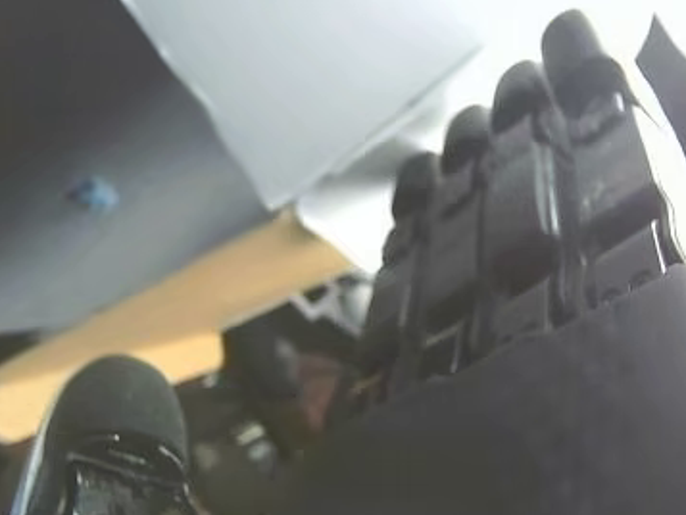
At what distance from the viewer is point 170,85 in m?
0.409

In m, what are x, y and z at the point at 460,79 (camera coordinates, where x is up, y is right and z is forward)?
(0.051, 0.034, 0.179)

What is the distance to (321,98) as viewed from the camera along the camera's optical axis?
0.621ft

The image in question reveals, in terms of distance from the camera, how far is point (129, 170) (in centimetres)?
46.7

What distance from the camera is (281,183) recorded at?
19.4 cm

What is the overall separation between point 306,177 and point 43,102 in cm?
23.2

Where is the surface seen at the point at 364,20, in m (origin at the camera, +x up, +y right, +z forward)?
(0.069, 0.006, 0.186)

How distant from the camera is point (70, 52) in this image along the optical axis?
33.7 centimetres

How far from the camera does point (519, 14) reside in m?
0.172

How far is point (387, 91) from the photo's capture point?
0.183 meters

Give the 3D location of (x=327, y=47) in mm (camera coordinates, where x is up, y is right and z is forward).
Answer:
(62, -4, 189)

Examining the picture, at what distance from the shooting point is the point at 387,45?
183 mm

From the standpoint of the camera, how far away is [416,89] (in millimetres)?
180
